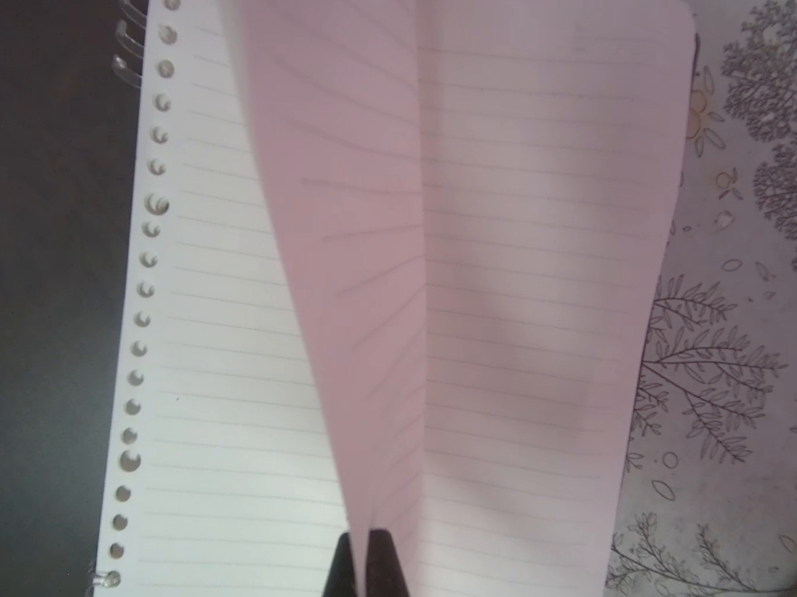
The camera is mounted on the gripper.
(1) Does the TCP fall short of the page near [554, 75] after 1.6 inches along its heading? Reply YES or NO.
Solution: YES.
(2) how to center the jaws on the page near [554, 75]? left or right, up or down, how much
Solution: Right by 2.3 inches, then up by 4.0 inches.
